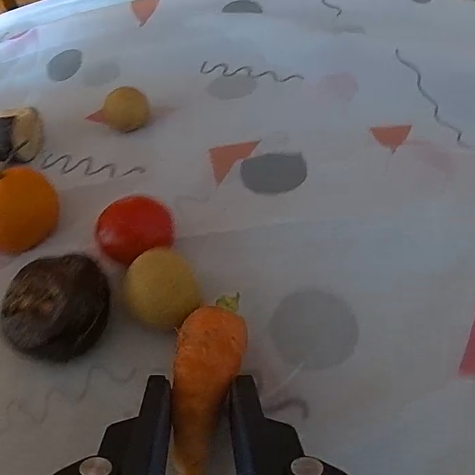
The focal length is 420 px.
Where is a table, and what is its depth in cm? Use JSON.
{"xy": [411, 225], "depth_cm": 15.1}
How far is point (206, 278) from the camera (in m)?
0.154
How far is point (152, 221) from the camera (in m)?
0.150
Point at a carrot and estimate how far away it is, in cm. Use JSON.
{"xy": [205, 380], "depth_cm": 11.4}
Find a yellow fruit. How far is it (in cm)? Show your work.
Location: (159, 287)
Opposite edges: (133, 317), (188, 262)
Span in pixels = √((188 - 133)² + (317 - 262)²) = 78 px
True span ≈ 2.6 cm
Distance = focal length × true span / span in pixels = 420 × 2.6 / 78 = 14.0 cm
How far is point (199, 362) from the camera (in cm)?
11.6
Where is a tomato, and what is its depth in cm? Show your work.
Location: (136, 228)
Opposite edges: (97, 244), (169, 211)
Span in pixels = √((169 - 97)² + (244 - 211)²) = 79 px
True span ≈ 2.9 cm
Distance = focal length × true span / span in pixels = 420 × 2.9 / 79 = 15.4 cm
